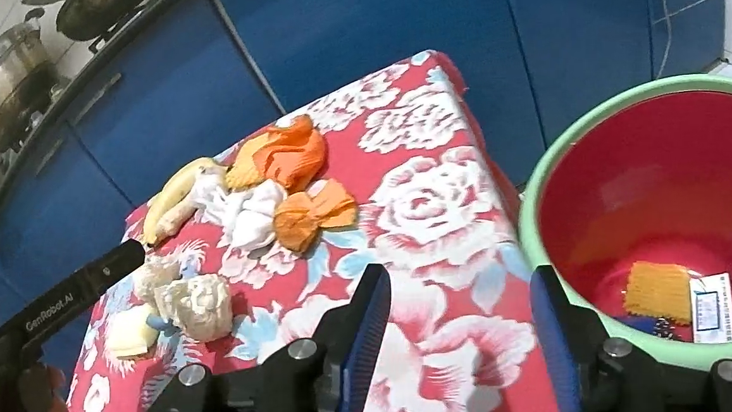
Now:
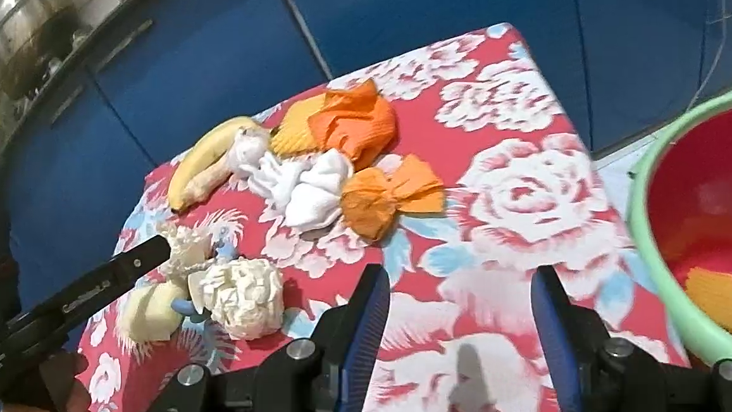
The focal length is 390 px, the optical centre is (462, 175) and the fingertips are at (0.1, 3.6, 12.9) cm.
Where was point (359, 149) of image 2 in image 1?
[291, 177]
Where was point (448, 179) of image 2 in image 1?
[362, 196]
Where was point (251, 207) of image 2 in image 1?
[212, 235]
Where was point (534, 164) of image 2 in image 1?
[433, 176]
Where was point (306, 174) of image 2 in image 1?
[248, 203]
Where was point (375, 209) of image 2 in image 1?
[300, 226]
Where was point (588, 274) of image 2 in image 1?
[468, 268]
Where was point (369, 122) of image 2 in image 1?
[300, 154]
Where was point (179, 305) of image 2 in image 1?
[152, 321]
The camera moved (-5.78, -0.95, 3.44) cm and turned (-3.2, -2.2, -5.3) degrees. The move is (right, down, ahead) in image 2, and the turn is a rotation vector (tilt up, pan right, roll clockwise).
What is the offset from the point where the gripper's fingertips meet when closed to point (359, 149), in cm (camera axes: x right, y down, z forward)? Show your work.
Same point in image 1: (291, 177)
Lens distortion: too large to triangulate
Estimated depth: about 28.5 cm
Right of the camera: about -7.7 cm
Down from the camera: about -2.0 cm
From the fingertips = (right, down, depth) - fingertips = (-7.7, -2.0, 28.5) - (0.1, 3.6, 12.9) = (-7.8, -5.6, 15.6) cm
Between the fingers? no
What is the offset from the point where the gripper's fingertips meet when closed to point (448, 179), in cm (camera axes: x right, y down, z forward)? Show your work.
Same point in image 1: (362, 196)
Lens distortion: small
Without the rotation = (362, 196) rotated by (3.2, 2.2, 5.3) degrees = (377, 166)
Shift in x = 377 - 448 = -71 px
Pixels from centre = 377 - 462 = -85 px
Depth = (focal length * move right - pixels from centre * move ahead) / shift = (390 * (-5.78) - (-85) * 3.44) / (-71) = (-2254.2 - (-292.4)) / (-71) = -1961.8 / (-71) = 27.6 cm
Right of the camera = (x - centre x) * depth / focal length = (448 - 462) * 27.6 / 390 = -1.0 cm
Down from the camera = (y - centre y) * depth / focal length = (179 - 175) * 27.6 / 390 = 0.3 cm
From the fingertips = (right, down, depth) - fingertips = (-1.0, 0.3, 27.6) - (0.1, 3.6, 12.9) = (-1.1, -3.3, 14.7) cm
Between the fingers? no
